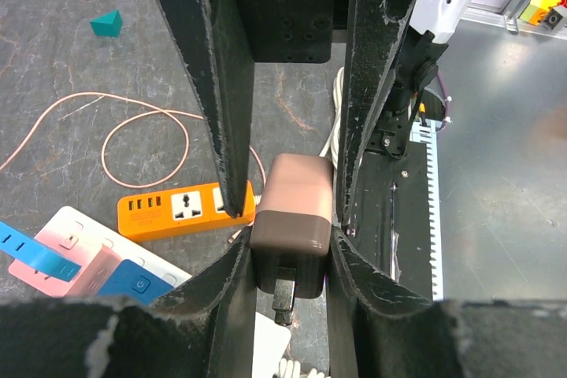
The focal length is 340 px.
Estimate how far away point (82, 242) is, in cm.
31.8
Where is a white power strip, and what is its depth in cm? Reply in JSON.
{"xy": [270, 334], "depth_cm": 35.7}
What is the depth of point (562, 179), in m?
0.522
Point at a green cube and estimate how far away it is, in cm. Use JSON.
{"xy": [105, 25], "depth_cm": 53.2}
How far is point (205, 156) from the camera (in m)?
0.473
